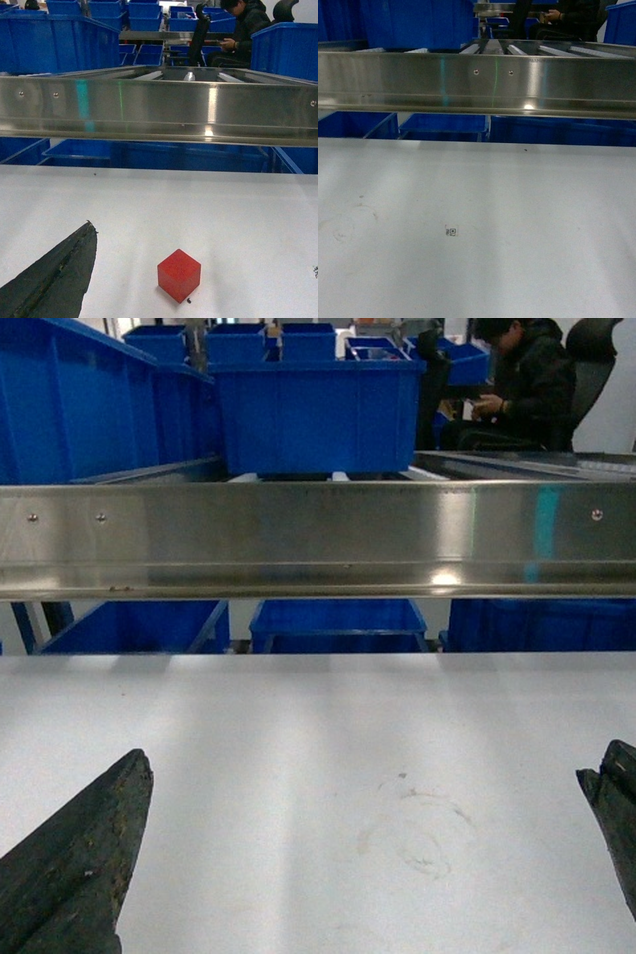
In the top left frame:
Q: Give me the fingertip distance to the magnetic block at pixel (179, 275).
A: I'd put it at 209 mm.
